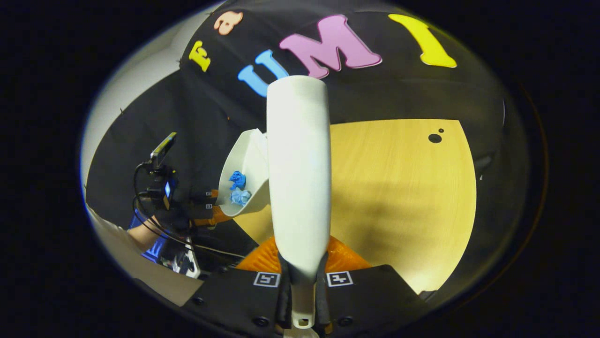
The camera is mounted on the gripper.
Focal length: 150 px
1. In this picture, how far from the camera is the surface at (345, 265)?
Approximately 3.0 inches
2. The broom located at (297, 173) closer than 2 inches to the lens? Reply YES or NO.
NO
3. How far is it from the surface at (297, 209) over to the broom located at (297, 173)?
Approximately 0.9 inches
4. what depth is the surface at (310, 142) at
Approximately 3.2 inches
5. If I'm looking through this camera, how far away is the surface at (297, 209)?
Approximately 3.3 inches
6. What distance separates the surface at (298, 145) from the camera?
Approximately 3.1 inches
7. The surface at (308, 169) is how far from the camera?
Approximately 3.2 inches
8. How far is the surface at (265, 275) from me, looking through this camera?
Approximately 2.3 inches
